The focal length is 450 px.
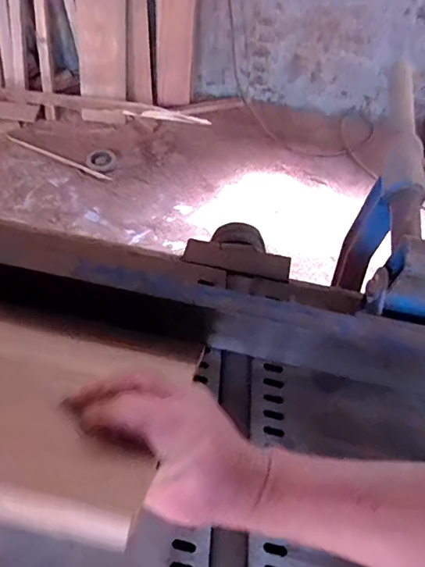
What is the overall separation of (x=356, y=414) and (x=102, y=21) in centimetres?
166.0

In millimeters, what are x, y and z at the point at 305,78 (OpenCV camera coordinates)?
(390, -858, 1885)

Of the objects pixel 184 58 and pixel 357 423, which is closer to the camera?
pixel 357 423

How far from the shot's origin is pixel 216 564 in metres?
0.451

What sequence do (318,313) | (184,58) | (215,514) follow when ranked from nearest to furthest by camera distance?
(215,514), (318,313), (184,58)

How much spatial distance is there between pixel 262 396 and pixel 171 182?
129.1 cm

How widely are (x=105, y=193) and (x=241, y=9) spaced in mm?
833

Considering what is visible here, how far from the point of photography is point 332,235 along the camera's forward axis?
5.426 feet

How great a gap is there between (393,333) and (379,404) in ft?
0.329

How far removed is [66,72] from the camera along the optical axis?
1.916 meters

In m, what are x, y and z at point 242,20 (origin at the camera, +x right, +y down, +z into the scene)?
(0.112, -0.980, 1.681)

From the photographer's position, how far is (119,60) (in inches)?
66.89

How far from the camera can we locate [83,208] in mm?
1622

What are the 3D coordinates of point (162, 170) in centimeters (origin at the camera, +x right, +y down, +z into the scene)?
(-18.9, -43.1, 172.0)

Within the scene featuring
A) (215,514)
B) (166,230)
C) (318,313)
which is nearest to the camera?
(215,514)

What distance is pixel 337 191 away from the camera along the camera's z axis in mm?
1770

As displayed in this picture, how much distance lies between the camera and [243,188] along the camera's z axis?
5.586 ft

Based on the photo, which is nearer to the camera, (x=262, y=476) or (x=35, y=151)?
(x=262, y=476)

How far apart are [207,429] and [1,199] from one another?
1.576 metres

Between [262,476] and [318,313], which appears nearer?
[262,476]

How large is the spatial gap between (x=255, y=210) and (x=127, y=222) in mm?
464

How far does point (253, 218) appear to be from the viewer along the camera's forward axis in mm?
1634

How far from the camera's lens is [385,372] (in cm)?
52.6
